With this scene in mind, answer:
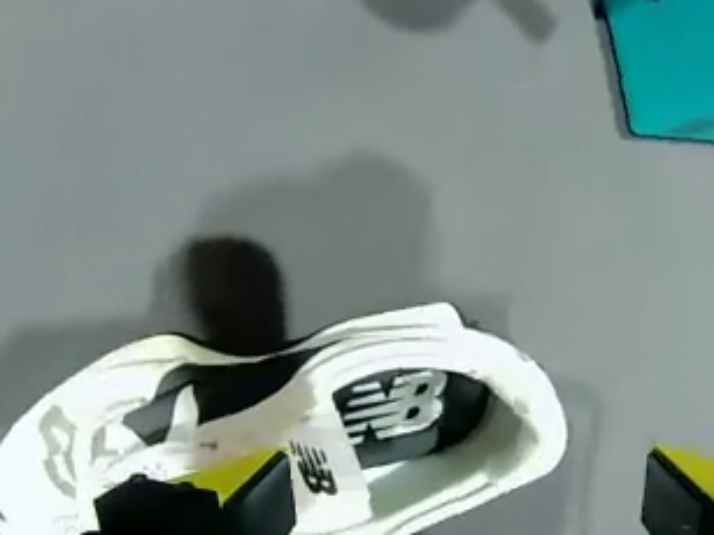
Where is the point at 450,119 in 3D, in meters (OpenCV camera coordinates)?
(0.053, -0.088, 0.281)

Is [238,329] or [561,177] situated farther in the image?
[561,177]

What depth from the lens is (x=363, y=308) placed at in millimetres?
270

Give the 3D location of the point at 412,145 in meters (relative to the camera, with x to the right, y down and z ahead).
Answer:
(0.030, -0.070, 0.277)

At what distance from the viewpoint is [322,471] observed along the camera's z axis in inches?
6.86

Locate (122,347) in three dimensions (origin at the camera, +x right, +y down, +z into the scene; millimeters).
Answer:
(-127, 40, 240)

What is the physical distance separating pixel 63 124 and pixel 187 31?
0.299ft

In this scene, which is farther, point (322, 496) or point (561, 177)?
point (561, 177)

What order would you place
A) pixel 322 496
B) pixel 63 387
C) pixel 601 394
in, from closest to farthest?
pixel 322 496 → pixel 63 387 → pixel 601 394

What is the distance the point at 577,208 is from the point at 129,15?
313mm

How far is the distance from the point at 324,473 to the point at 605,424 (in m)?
0.211

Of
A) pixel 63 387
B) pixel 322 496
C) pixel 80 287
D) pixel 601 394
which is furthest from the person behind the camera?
pixel 601 394

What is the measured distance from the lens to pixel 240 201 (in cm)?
26.3

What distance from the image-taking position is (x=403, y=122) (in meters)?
0.277

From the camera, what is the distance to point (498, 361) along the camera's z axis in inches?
7.19

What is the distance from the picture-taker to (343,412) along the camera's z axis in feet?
0.732

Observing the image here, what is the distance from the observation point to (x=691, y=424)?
296 mm

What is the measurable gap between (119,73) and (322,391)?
221 mm

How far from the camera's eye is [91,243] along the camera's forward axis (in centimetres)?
25.0

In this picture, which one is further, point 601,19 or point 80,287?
point 601,19

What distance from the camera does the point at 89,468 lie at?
0.584ft

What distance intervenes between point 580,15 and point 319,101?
0.200m

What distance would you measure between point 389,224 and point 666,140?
0.718 ft
